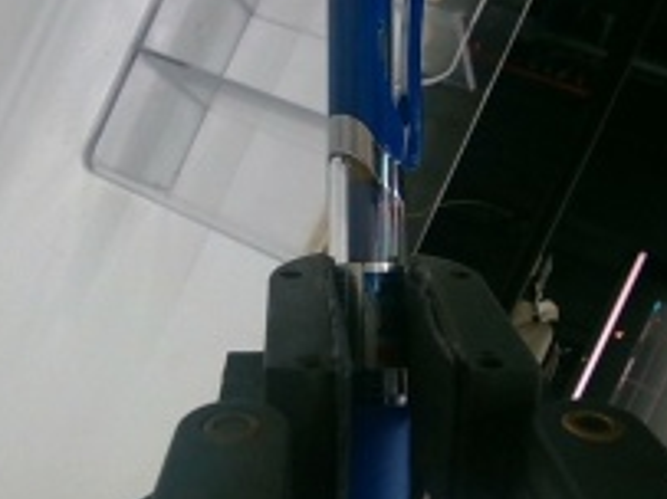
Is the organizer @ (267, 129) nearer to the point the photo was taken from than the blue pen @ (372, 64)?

no

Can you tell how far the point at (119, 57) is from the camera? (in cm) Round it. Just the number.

23

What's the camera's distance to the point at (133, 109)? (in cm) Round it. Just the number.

23

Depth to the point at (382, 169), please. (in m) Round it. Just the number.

0.09

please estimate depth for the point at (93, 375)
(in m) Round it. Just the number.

0.28

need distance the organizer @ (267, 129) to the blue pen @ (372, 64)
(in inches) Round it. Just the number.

5

